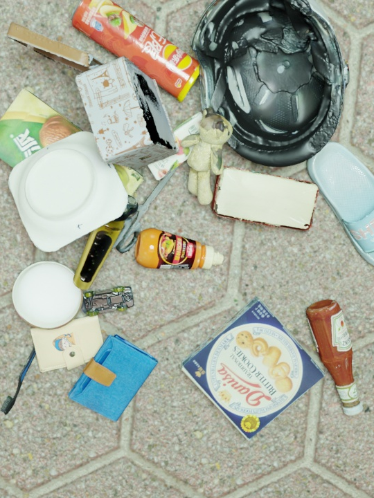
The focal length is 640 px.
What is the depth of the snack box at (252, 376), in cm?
110.5
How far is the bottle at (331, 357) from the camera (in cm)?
110.7
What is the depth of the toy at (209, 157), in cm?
99.8
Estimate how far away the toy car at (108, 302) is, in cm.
107.6
